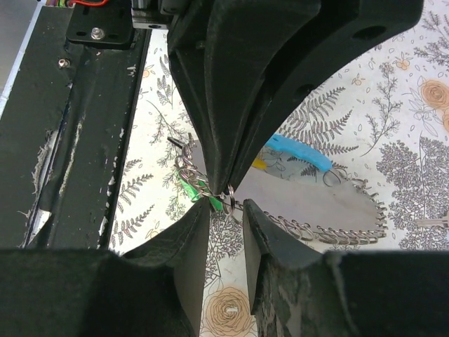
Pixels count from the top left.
[request] What's the left-right separation from the fingertips to the blue-capped key near (298, 153), in metres? Roughly is fine. Answer in JSON. Positive means right.
[reply] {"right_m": 0.07}
[request] Along the approach direction, how far must the gripper still advance to reach the blue-capped key near (298, 153), in metres? Roughly is fine. Answer in JSON.
[reply] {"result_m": 0.10}
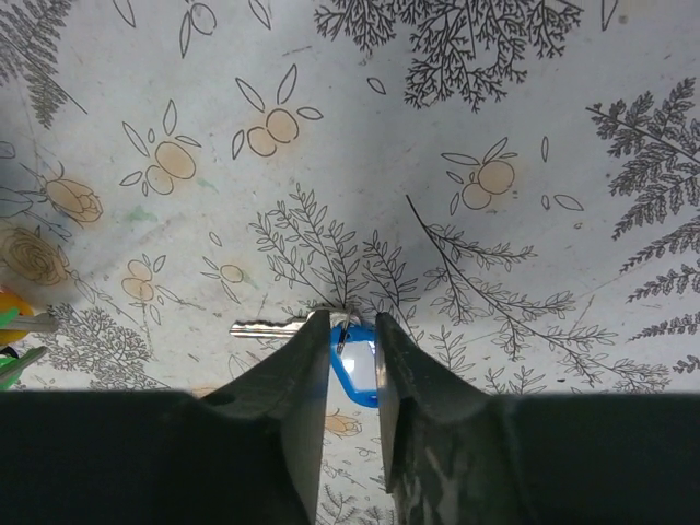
[request] What's the left-right separation from the fingertips to the silver blade near (263, 327), in metres? Roughly is fine. Answer in JSON. Positive means right.
[reply] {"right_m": -0.03}
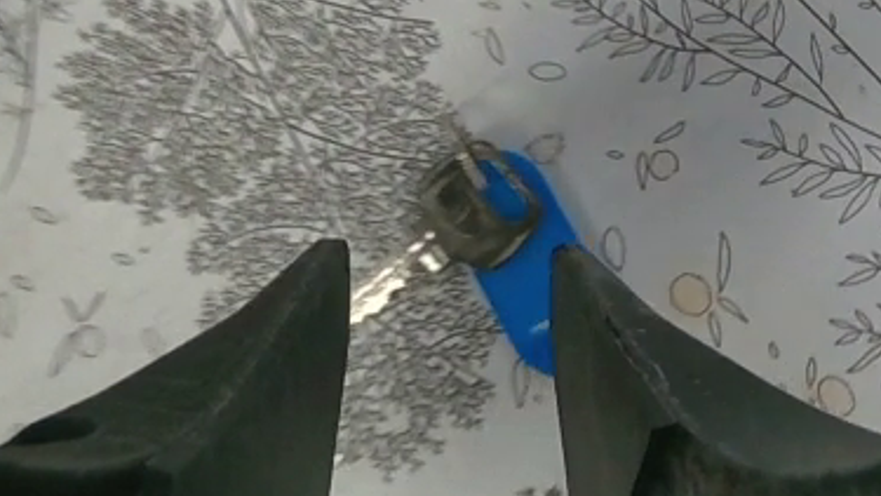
[request] What's the left-right separation from the fingertips to the silver blue-capped key near (503, 243), in metres? Roughly is fine. Answer in JSON. Count right as positive.
[reply] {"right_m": 0.01}
